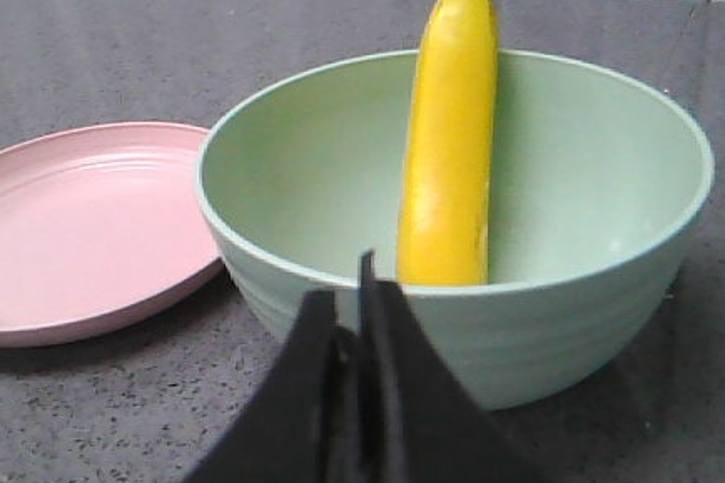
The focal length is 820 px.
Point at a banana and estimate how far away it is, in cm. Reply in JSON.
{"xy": [441, 234], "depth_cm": 35.1}
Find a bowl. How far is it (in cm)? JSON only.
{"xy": [602, 164], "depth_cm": 37.8}
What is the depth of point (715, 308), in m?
0.373
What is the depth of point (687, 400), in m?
0.326
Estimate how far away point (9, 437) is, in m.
0.336
